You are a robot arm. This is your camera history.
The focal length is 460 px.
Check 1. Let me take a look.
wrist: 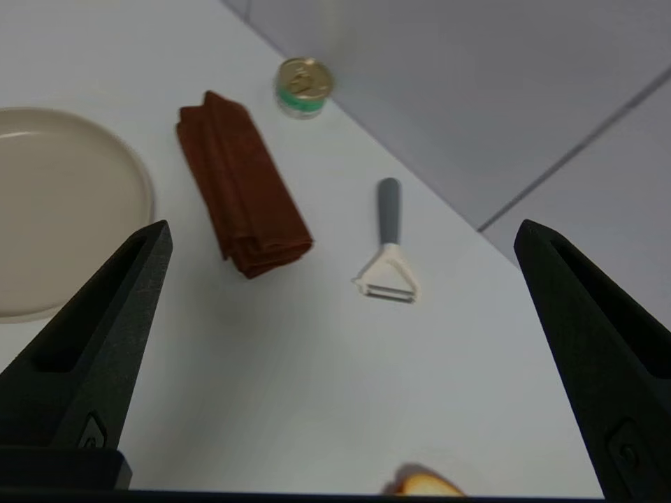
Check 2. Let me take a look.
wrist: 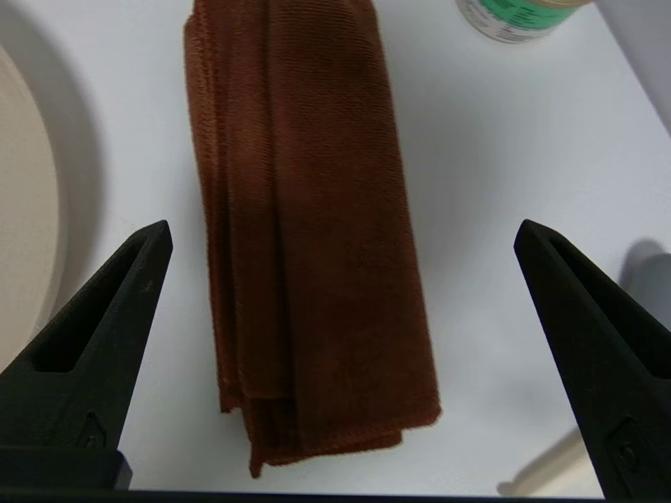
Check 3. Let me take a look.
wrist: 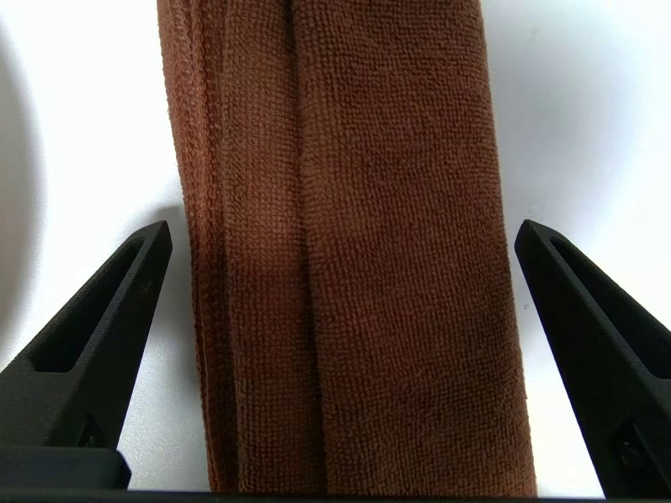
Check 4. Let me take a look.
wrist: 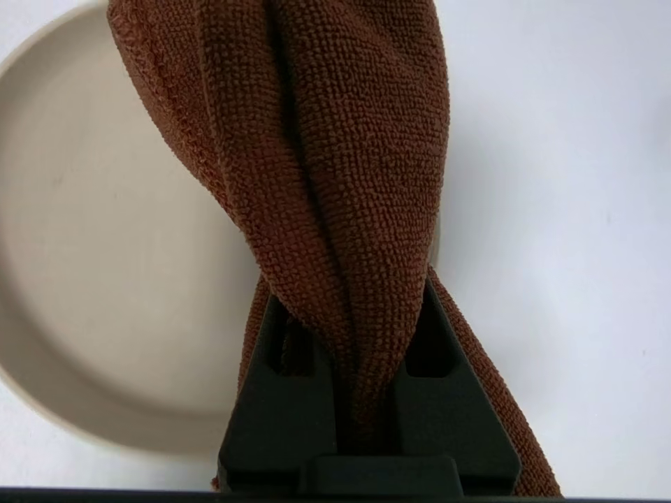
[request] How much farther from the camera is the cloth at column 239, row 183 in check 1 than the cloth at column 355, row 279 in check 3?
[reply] 33.2 cm.
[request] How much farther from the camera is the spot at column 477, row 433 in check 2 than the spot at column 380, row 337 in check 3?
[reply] 11.9 cm.
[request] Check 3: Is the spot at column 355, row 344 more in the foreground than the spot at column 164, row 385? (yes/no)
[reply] Yes.
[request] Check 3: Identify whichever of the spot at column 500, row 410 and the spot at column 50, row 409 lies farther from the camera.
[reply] The spot at column 500, row 410.
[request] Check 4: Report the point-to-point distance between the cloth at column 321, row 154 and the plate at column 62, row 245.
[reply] Approx. 17.4 cm.
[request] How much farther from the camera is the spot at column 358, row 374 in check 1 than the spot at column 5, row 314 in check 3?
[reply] 30.6 cm.
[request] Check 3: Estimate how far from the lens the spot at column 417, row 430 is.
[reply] Approx. 10.9 cm.
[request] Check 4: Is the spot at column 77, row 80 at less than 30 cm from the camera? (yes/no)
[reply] Yes.
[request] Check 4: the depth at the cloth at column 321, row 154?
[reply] Approx. 8.4 cm.
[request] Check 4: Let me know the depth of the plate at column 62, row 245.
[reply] Approx. 20.4 cm.
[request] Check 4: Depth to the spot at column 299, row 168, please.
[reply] Approx. 8.6 cm.
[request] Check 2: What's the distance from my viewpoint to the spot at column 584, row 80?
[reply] Approx. 26.6 cm.
